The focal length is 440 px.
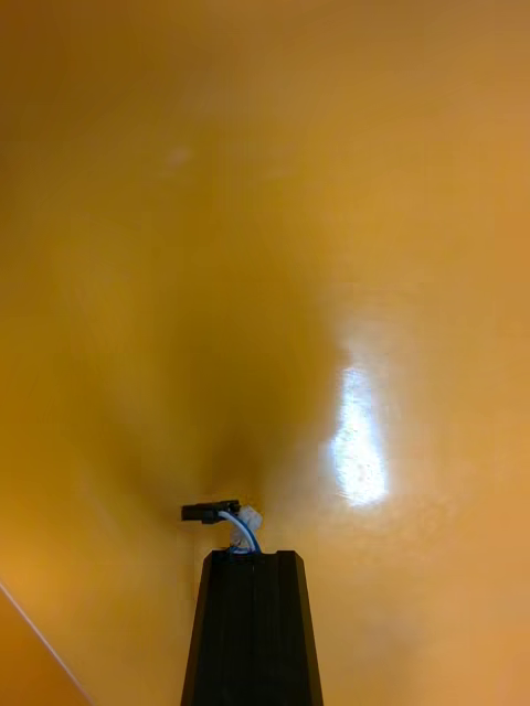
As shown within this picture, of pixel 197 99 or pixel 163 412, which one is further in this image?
pixel 163 412

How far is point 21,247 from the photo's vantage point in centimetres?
8.7

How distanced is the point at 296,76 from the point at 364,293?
0.046m

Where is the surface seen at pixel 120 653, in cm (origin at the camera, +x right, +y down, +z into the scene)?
(-4.0, 9.1, 12.9)

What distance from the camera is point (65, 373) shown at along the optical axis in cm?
9.7

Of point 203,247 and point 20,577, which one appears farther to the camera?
point 20,577

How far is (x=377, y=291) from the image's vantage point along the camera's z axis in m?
0.099

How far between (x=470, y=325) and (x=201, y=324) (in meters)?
0.064

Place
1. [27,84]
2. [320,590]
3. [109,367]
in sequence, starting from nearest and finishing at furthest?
[27,84] < [109,367] < [320,590]

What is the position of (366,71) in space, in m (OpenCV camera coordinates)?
(0.021, -0.054, 0.083)

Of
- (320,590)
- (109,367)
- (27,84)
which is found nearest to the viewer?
(27,84)

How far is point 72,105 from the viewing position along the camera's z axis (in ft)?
0.261

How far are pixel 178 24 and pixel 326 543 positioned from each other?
0.127 meters

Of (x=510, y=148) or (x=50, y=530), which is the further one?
(x=50, y=530)

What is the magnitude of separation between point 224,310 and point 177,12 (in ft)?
0.182

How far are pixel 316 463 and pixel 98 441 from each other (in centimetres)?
5.5

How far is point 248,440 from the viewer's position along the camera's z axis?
10.8cm

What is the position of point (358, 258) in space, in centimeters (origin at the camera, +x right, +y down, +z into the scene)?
(2.3, -2.1, 9.6)

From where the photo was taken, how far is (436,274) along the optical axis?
0.099 metres

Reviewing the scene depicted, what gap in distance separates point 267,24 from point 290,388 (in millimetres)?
74

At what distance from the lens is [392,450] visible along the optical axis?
114 millimetres

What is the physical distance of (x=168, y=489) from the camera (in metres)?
0.111

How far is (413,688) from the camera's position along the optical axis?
151mm
